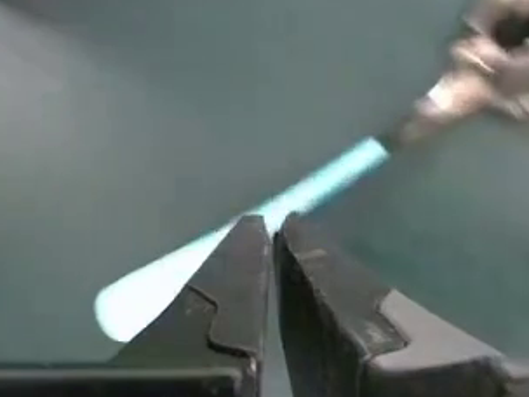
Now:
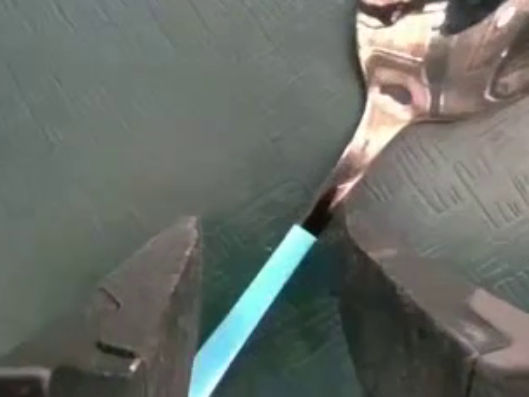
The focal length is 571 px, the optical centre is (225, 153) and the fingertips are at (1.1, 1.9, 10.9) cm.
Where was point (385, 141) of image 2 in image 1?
[453, 113]
